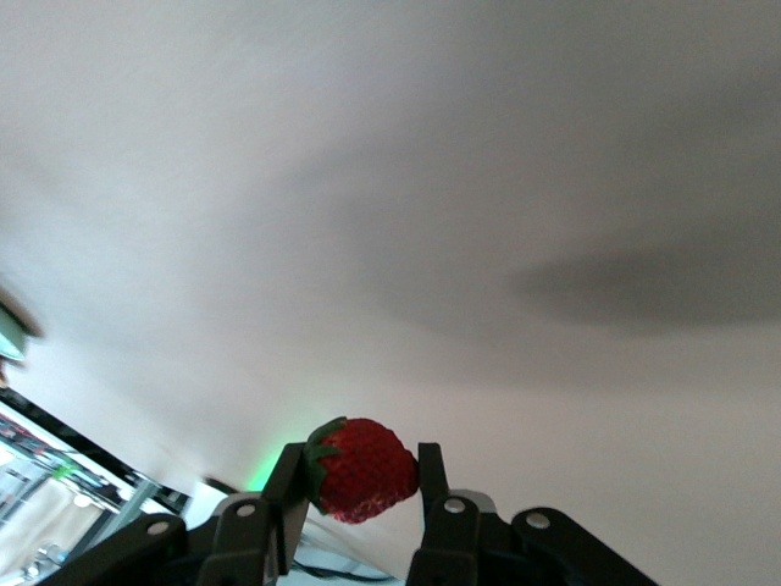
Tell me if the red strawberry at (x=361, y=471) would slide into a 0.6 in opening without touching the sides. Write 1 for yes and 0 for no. 0
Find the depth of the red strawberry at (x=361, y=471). I'd estimate 13.9 cm.
